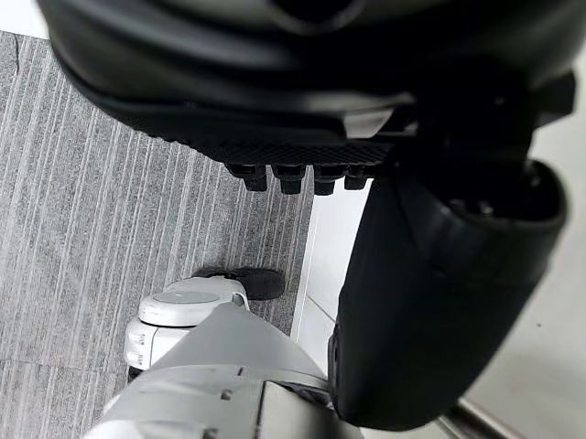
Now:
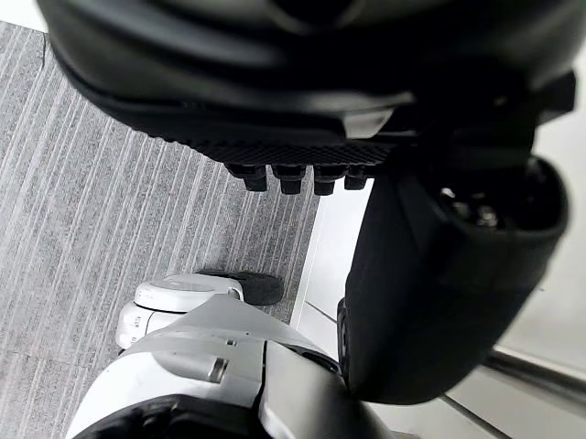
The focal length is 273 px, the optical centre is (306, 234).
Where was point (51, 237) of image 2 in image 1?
[48, 247]
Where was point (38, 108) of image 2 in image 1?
[19, 115]
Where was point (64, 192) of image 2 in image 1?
[55, 200]
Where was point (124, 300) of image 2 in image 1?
[128, 305]
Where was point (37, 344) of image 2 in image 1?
[48, 353]
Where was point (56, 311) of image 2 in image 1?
[62, 319]
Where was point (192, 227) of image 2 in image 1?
[188, 226]
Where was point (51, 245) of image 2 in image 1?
[49, 255]
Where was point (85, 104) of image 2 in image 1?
[65, 107]
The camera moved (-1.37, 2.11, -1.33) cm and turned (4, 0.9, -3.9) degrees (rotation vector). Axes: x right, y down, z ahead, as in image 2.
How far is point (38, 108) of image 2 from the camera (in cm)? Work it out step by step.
Same point in image 1: (19, 115)
Lens distortion: too large to triangulate
Estimated depth: about 54.2 cm
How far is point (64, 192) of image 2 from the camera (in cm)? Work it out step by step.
Same point in image 1: (55, 200)
Lens distortion: small
With the camera's turn undone = (55, 200) rotated by (-4, -0.9, 3.9) degrees = (51, 202)
Disparity in x = 51 - 64 = -13 px
Pixels from centre = 51 - 306 = -255 px
Depth = (focal length * move right - pixels from centre * move ahead) / disparity = (273 * (-1.37) - (-255) * (-1.33)) / (-13) = (-374.01 - 339.15) / (-13) = -713.16 / (-13) = 54.9 cm
